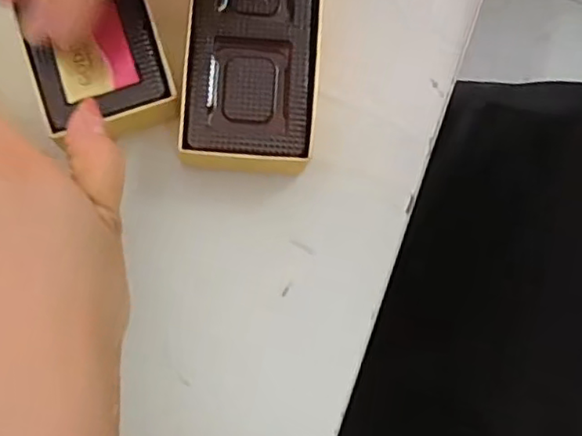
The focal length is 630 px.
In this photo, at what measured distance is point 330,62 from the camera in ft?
0.980

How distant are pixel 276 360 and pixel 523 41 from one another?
1.023 m

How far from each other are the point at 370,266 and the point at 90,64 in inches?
5.97

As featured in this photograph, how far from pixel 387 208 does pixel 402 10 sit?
0.099m

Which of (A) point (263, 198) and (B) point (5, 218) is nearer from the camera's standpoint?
(B) point (5, 218)

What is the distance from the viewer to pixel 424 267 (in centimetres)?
40.8

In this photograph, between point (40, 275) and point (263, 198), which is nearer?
point (40, 275)

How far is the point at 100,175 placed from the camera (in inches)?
9.13

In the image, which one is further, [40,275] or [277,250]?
[277,250]

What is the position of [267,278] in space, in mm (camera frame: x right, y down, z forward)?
(-11, 26, 282)

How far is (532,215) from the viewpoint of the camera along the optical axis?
388 mm

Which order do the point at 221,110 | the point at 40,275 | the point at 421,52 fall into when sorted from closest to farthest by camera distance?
the point at 40,275 → the point at 221,110 → the point at 421,52

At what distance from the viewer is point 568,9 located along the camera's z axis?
113.3 centimetres

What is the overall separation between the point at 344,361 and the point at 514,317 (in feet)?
0.456

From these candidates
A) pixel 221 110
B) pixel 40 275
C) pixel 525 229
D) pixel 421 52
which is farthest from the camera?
pixel 525 229

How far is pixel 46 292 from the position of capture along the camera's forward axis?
0.208m

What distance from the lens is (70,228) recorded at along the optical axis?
22.0 centimetres

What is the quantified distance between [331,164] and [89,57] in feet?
0.390

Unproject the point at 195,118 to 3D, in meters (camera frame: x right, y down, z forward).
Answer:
(-0.040, -0.042, 0.259)

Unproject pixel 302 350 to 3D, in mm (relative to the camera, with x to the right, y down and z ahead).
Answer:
(4, 56, 278)

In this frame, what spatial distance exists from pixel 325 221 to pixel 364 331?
5.0 centimetres

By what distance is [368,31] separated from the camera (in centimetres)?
30.4

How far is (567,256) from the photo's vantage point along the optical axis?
366 mm
